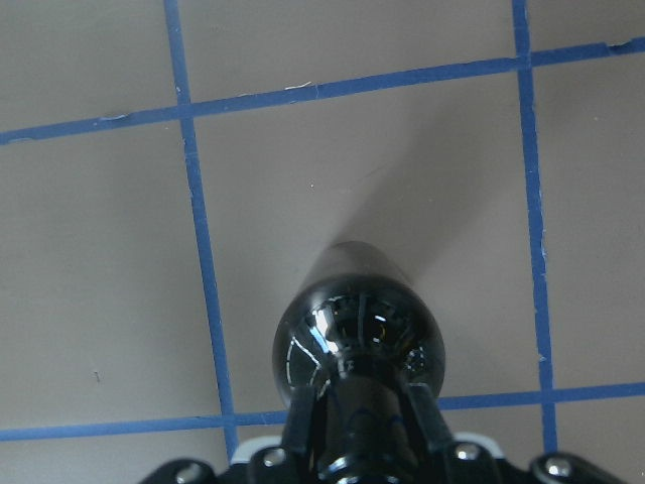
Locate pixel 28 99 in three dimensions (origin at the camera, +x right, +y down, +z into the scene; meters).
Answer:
(-0.228, -0.106, 0.352)

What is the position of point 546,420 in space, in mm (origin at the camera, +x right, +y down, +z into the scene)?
(160, 133, 340)

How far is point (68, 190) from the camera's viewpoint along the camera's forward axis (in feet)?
1.17

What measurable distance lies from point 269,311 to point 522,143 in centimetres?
21.7

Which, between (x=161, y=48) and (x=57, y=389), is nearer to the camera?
(x=161, y=48)

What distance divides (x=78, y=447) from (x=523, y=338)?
0.36 meters

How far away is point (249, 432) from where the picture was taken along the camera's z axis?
0.36 m

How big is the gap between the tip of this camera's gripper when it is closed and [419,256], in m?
0.19

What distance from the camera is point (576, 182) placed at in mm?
320

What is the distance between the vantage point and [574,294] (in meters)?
0.33

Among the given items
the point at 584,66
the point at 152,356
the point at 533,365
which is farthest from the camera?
the point at 152,356

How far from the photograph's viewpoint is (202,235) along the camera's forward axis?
1.150 feet

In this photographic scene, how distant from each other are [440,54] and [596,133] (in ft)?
0.39

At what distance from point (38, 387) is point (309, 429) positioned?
0.35 metres

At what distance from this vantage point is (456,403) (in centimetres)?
34.6

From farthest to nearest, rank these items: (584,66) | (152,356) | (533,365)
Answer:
1. (152,356)
2. (533,365)
3. (584,66)

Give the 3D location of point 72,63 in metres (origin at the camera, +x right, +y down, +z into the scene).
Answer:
(-0.191, -0.131, 0.346)

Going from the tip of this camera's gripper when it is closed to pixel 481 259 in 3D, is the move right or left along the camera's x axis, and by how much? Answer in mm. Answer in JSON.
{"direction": "right", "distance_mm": 98}

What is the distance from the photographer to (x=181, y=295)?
357 mm

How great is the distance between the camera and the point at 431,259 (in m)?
0.34

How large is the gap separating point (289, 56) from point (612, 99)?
222 millimetres

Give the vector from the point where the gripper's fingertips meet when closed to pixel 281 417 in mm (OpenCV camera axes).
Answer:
(-47, 78, 200)

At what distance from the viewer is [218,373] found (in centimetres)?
36.1

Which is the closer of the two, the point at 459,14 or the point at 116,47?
the point at 459,14

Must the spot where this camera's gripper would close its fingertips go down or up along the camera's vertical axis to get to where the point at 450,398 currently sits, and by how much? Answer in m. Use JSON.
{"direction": "down", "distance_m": 0.059}

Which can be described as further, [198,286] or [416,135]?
[198,286]

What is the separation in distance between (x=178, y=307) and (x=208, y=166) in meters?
0.11
